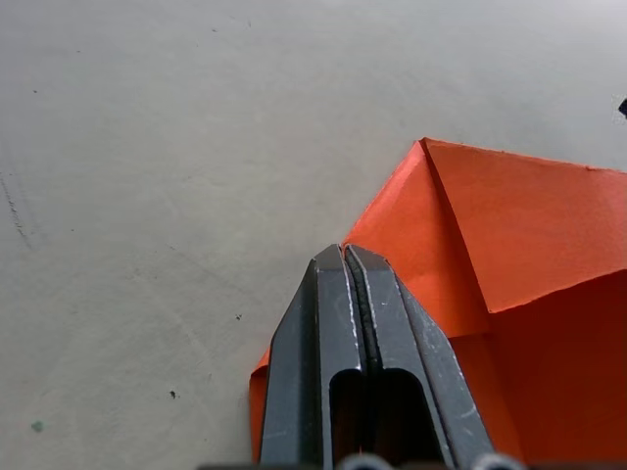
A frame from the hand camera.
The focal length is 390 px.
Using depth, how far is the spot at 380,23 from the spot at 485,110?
0.061 m.
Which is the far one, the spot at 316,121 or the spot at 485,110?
The spot at 485,110.
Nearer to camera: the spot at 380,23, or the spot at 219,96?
The spot at 219,96.
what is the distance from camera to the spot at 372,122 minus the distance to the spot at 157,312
0.053 m.
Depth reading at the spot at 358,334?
0.064 m.
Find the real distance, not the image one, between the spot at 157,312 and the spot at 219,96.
0.067 m.
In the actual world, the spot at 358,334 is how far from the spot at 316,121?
0.083 m.
